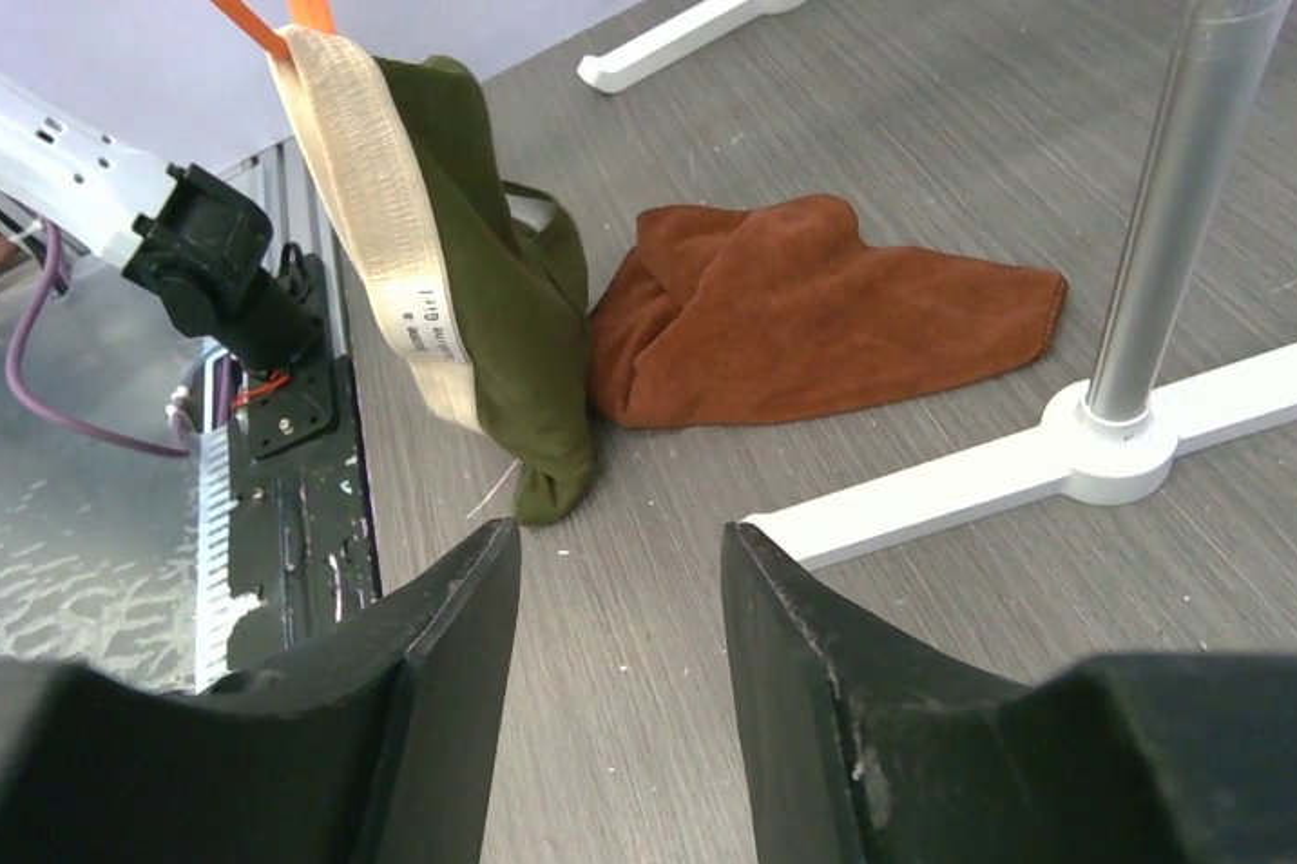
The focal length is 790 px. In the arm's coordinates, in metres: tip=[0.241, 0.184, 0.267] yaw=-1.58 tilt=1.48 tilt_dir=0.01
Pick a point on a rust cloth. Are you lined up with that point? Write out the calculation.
Rust cloth: at (772, 321)
Spot straight below the gripper: (772, 791)
Offset right in the picture ≈ 0.031 m
Offset up in the picture ≈ 0.231 m
Picture right, in the arm's axes = (cos(yaw), sin(yaw)) = (cos(-1.58), sin(-1.58)) = (-0.009, -1.000)
Picture up, in the arm's axes = (-sin(yaw), cos(yaw)) = (1.000, -0.009)
Move = offset right × picture right + offset up × picture up = 0.031 × (-0.009, -1.000) + 0.231 × (1.000, -0.009) = (0.231, -0.033) m
Target = tip + move = (0.241, 0.184) + (0.231, -0.033) = (0.472, 0.151) m
Distance to move = √(0.231² + (-0.033)²) = 0.233 m
Lined up (within 0.02 m)? 0.233 ≥ 0.02, so no
